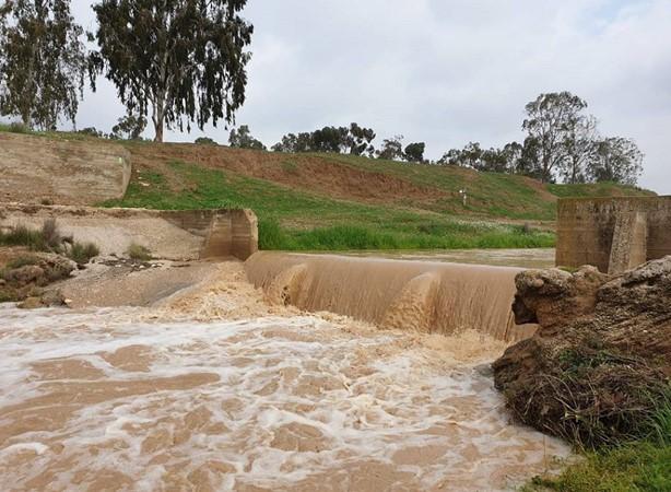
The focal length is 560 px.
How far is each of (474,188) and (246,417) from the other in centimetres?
3730

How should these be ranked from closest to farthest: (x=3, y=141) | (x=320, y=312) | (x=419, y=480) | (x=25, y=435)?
1. (x=419, y=480)
2. (x=25, y=435)
3. (x=320, y=312)
4. (x=3, y=141)

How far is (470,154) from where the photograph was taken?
65625 millimetres

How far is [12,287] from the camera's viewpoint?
10523mm

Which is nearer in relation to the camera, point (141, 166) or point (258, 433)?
point (258, 433)

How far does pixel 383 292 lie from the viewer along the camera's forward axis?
8578mm

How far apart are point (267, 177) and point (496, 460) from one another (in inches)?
1189

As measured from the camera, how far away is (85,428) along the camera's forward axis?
172 inches

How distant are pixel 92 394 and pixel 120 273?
625cm

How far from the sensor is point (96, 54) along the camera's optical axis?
3136cm

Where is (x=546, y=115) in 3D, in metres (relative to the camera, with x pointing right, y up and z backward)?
(21.50, 13.28, -57.12)

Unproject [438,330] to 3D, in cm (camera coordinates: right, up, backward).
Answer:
(140, -115, -764)

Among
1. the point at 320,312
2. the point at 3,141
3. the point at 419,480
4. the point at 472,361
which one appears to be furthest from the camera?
the point at 3,141

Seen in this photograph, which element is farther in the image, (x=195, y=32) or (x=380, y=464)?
(x=195, y=32)

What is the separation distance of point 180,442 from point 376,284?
5057 mm

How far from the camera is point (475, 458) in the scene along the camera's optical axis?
3814 mm

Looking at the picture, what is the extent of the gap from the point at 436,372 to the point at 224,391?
2.18m

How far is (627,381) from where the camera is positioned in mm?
3934

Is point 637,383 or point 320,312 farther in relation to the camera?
point 320,312

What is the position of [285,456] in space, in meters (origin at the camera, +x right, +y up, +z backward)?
(-0.35, -1.46, -3.91)

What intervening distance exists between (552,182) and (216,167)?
41592 millimetres

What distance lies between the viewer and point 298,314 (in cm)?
917

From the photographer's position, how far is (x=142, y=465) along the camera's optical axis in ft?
12.2
